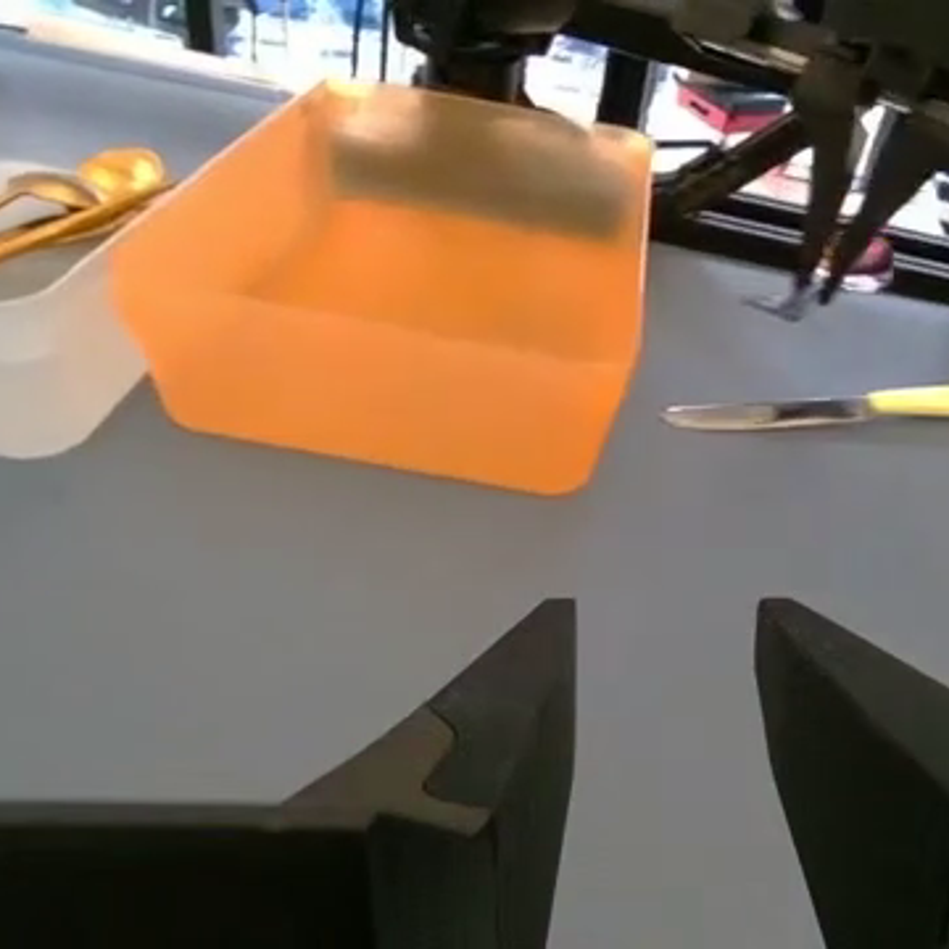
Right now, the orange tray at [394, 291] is 35.8 cm from the gripper tips.
